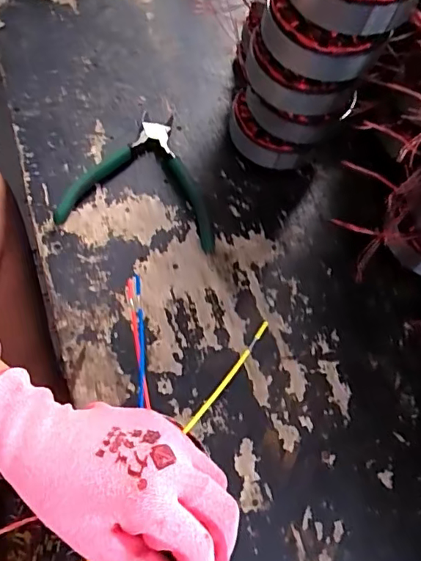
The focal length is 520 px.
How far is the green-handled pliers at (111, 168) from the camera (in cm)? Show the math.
Opposite edges: (52, 215), (209, 215)
Physical size parallel to the image plane ≈ 13.8 cm
Size in the image = 209 - 52 = 157 px
Depth = focal length × physical size / size in the image = 520 × 13.8 / 157 = 45.7 cm
